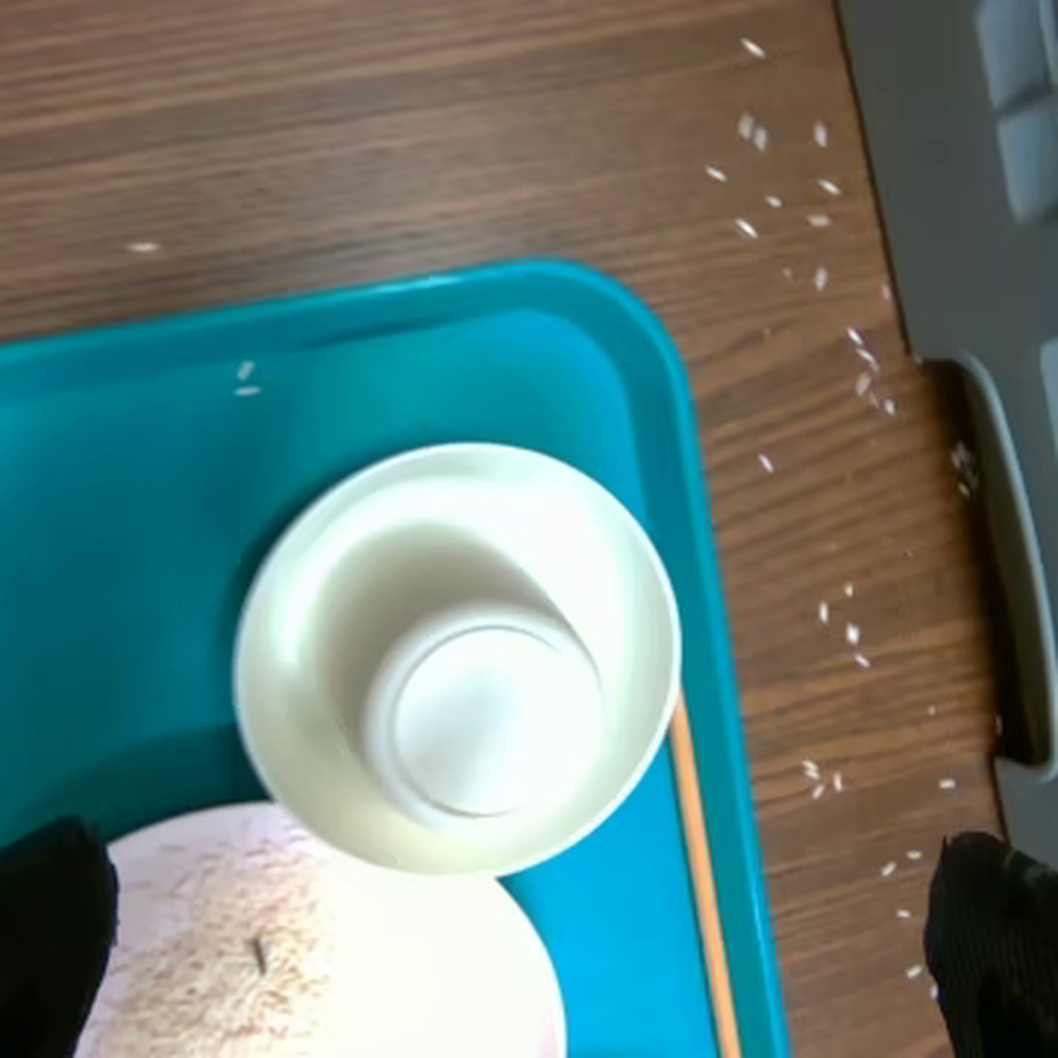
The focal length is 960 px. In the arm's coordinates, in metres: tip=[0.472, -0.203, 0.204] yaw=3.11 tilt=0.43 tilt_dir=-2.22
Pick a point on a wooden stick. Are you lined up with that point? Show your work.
Wooden stick: at (721, 974)
Spot straight below the gripper: (377, 619)
Error right in the picture ≈ 0.127 m
Error up in the picture ≈ -0.147 m
Picture right, in the arm's axes = (cos(yaw), sin(yaw)) = (cos(3.11), sin(3.11)) = (-1.000, 0.032)
Picture up, in the arm's axes = (-sin(yaw), cos(yaw)) = (-0.032, -1.000)
Move = error right * picture right + error up * picture up = 0.127 * (-1.000, 0.032) + (-0.147) * (-0.032, -1.000) = (-0.122, 0.151) m
Target = tip + move = (0.472, -0.203) + (-0.122, 0.151) = (0.350, -0.052) m
Distance to move = sqrt((-0.122)^2 + 0.151^2) = 0.194 m
Lined up (within 0.02 m)? 0.194 >= 0.02, so no
